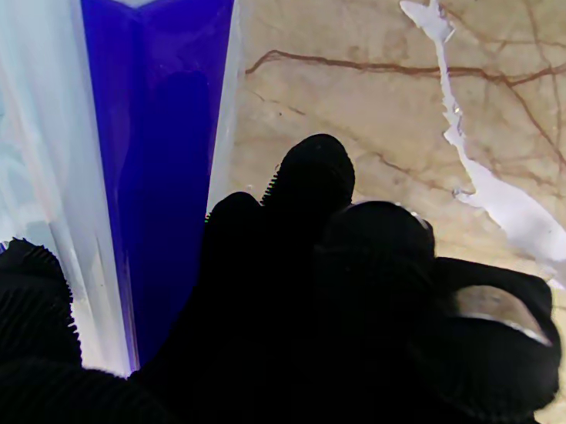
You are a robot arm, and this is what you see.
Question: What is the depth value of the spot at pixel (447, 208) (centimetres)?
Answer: 13.1 centimetres or so.

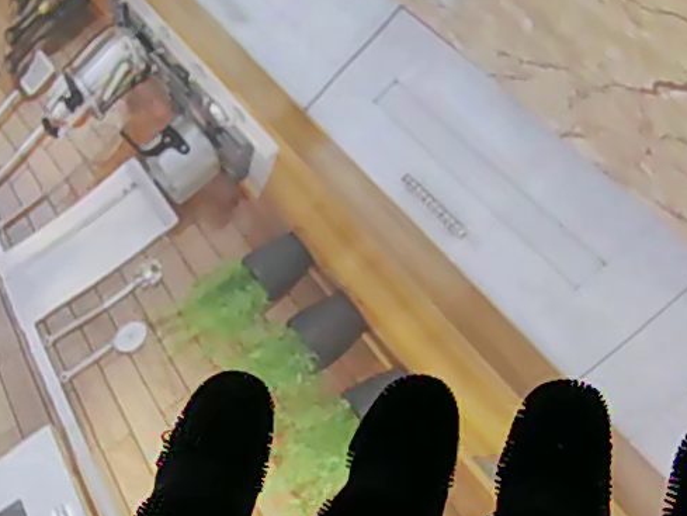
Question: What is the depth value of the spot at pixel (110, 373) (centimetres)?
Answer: 63.8 centimetres or so.

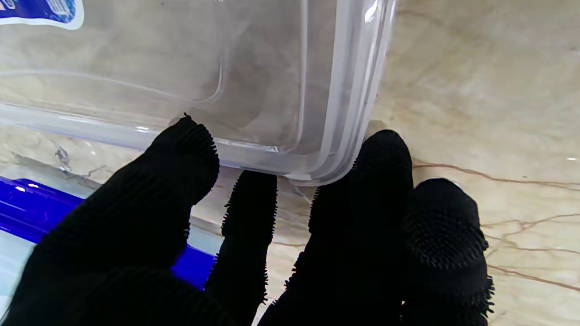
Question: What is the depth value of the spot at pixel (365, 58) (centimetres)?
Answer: 8.8 centimetres or so.

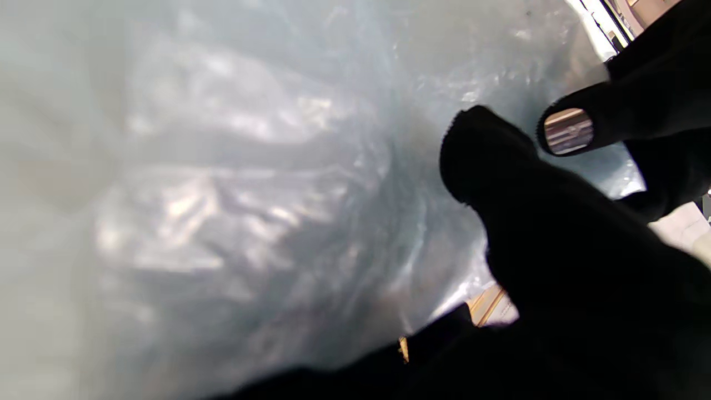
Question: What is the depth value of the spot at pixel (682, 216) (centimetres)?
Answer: 84.1 centimetres or so.

